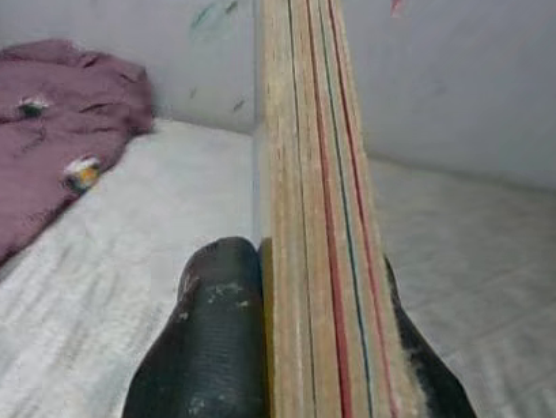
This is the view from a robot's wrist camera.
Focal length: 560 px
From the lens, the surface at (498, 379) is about 0.735 meters away.
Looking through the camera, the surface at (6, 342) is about 0.620 meters away.
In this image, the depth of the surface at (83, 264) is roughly 0.789 meters.
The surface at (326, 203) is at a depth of 0.077 meters.
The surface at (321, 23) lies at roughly 0.110 meters from the camera.
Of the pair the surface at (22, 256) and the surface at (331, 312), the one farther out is the surface at (22, 256).
